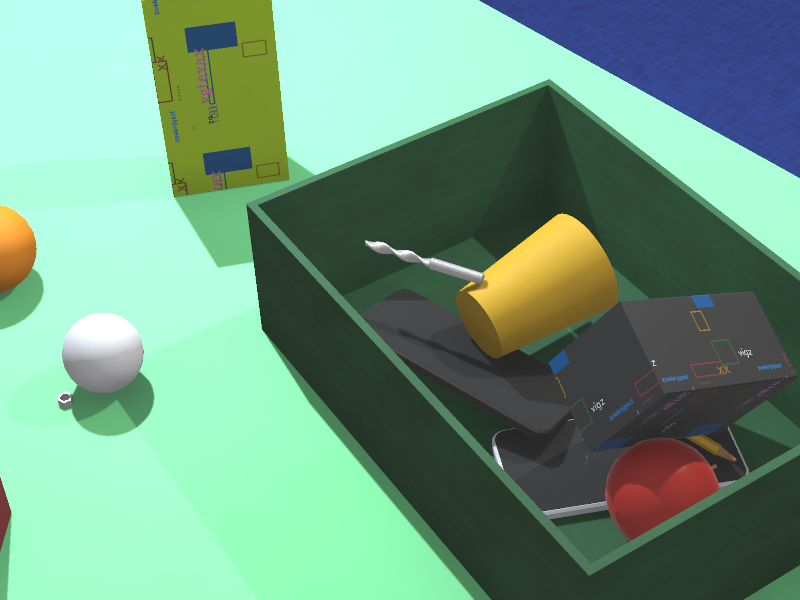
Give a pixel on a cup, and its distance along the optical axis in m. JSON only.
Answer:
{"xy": [539, 288], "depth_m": 1.024}

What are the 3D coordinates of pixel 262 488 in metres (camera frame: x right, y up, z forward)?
(-0.092, -0.126, 1.010)

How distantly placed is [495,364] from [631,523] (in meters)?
0.172

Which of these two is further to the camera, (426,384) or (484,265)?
(484,265)

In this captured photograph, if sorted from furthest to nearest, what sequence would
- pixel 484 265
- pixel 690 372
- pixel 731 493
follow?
pixel 484 265 > pixel 690 372 > pixel 731 493

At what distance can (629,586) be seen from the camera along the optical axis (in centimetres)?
83.7

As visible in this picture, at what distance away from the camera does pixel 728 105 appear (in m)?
2.739

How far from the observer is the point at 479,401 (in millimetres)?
1013

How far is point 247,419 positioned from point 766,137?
5.949 feet

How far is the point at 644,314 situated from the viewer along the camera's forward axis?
912 millimetres

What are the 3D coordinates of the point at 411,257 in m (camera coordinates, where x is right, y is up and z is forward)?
(0.008, 0.029, 1.036)

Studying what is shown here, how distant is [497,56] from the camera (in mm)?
1378

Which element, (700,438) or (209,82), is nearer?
(700,438)

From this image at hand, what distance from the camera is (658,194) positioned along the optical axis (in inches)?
42.00

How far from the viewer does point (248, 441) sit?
1042 millimetres

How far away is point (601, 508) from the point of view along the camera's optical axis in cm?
98.1

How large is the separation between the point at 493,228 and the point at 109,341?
0.325 m

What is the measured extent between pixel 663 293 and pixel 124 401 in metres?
0.398

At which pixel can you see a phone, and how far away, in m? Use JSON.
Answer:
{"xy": [468, 366], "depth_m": 1.040}
